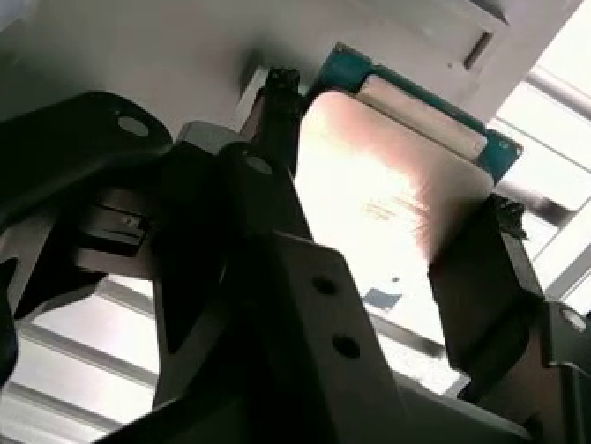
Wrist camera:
Operator: camera to the surface at (516, 208) distance pls
Give it in cm. Roughly is fine. Just the number.
Robot: 14
Operator: How much distance separates the camera from the surface at (579, 106)? Give it in cm. Roughly is fine. Just the number.
Robot: 23
Operator: What's the z-distance of the surface at (533, 328) from the camera? Give it in cm. Roughly is fine. Just the number.
Robot: 12
Operator: Let me know the depth of the surface at (429, 217). Give it in cm. Roughly is fine. Just the number.
Robot: 15
Operator: Depth to the surface at (461, 101), please. Give it in cm. Roughly is fine. Just the number.
Robot: 22
Operator: Along the viewing direction, how far away is the surface at (52, 180)? Give it in cm. Roughly is fine. Just the number.
Robot: 9
Operator: Camera distance of the surface at (445, 279)? Give it in cm. Roughly is fine. Just the number.
Robot: 15
